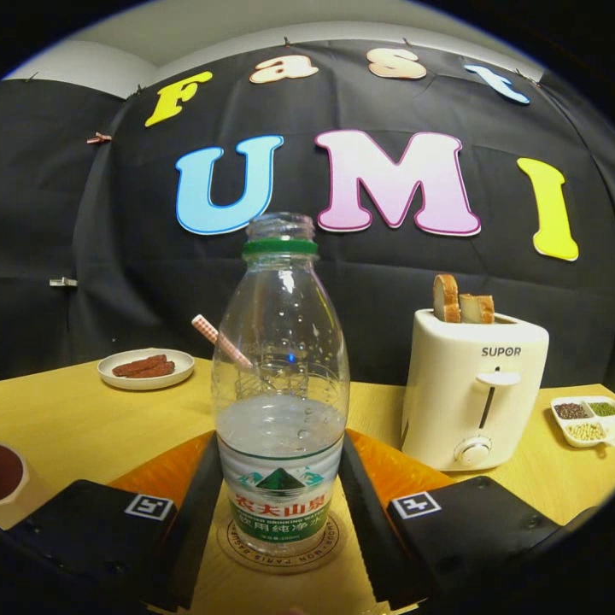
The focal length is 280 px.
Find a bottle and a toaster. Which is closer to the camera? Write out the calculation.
Bottle: pixel (281, 370), depth ≈ 9.9 cm
Toaster: pixel (475, 361), depth ≈ 16.2 cm
Comparison: 9.9 < 16.2
Closer: bottle
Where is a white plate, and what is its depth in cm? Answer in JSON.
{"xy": [152, 385], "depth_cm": 42.8}
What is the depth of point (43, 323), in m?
0.70
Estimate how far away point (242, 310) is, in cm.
10.5
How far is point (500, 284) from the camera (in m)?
0.41
